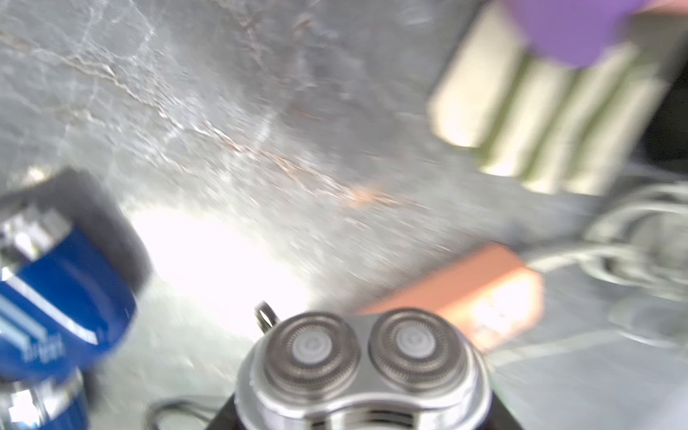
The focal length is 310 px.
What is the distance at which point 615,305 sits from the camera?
302 millimetres

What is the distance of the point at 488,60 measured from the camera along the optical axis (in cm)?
15.2

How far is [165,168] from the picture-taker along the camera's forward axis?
5.63 inches

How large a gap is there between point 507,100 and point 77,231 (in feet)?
0.687

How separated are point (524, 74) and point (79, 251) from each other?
0.220m

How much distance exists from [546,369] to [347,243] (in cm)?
28.4

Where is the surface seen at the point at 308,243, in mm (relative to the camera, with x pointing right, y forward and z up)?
(-20, 178, -16)

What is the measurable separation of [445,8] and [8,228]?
197 millimetres

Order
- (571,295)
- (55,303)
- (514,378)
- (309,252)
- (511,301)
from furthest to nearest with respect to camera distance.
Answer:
1. (514,378)
2. (571,295)
3. (511,301)
4. (309,252)
5. (55,303)

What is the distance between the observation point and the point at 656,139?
0.204 meters

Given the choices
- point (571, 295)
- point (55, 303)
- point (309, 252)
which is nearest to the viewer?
point (55, 303)

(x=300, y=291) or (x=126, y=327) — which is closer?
(x=126, y=327)

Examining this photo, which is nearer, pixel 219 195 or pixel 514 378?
pixel 219 195

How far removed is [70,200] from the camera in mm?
138

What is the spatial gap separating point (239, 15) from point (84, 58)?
0.060 m

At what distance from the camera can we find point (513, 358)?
11.44 inches

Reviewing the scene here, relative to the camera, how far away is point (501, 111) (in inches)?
6.40

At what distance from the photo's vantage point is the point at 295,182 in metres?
0.162

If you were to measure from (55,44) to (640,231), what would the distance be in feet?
1.216

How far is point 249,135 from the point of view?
0.147 metres

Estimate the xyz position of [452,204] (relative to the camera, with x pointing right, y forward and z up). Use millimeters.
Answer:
(69, 195, 6)

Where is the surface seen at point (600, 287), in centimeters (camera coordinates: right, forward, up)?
(24.0, 28.1, -6.4)

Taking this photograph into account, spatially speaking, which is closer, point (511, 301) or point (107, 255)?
point (107, 255)
